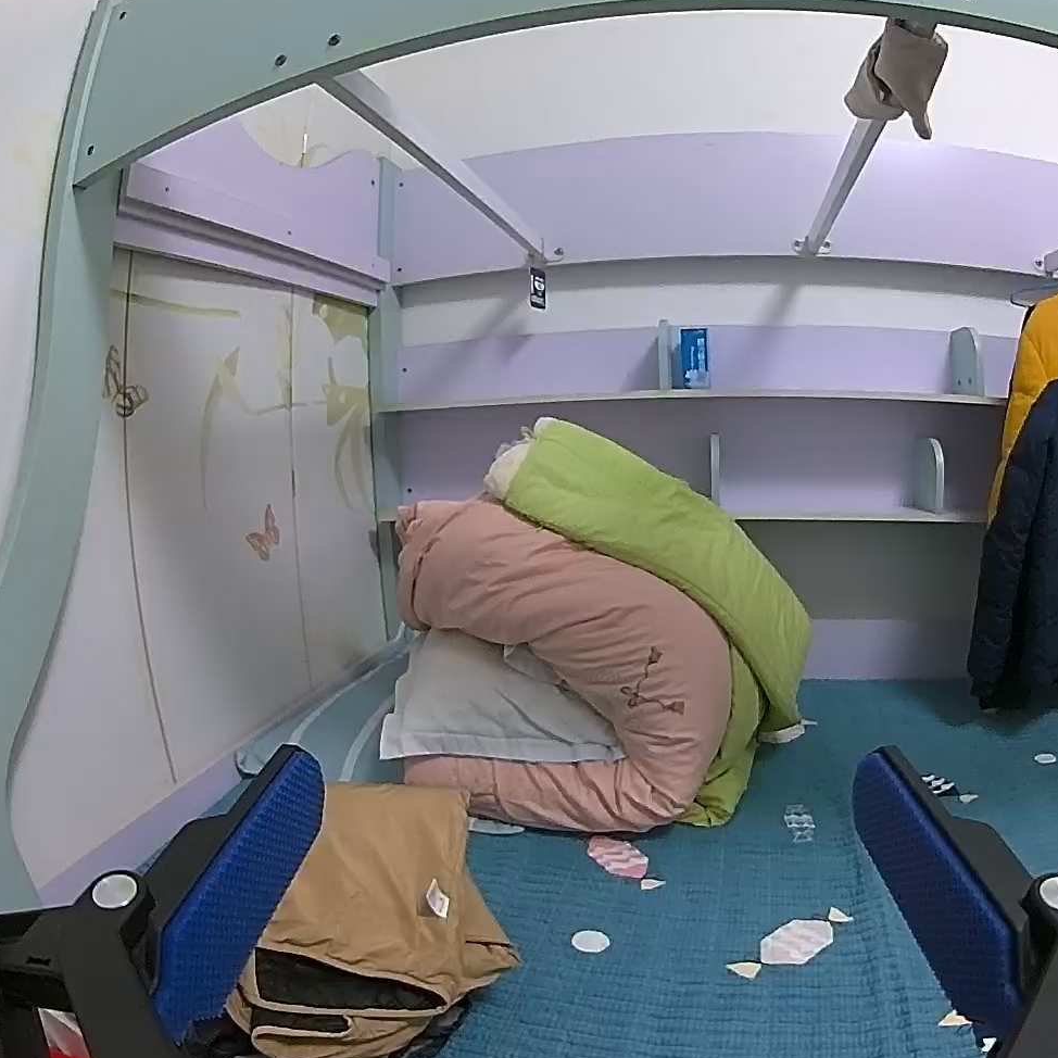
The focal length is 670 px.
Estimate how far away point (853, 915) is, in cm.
69.1
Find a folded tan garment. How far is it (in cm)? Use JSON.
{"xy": [372, 928], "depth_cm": 49.6}
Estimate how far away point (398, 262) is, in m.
1.41
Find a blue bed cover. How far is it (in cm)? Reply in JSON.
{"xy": [672, 1038], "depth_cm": 53.2}
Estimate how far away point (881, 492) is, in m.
1.30
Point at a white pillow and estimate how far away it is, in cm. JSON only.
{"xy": [467, 713], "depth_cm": 93.9}
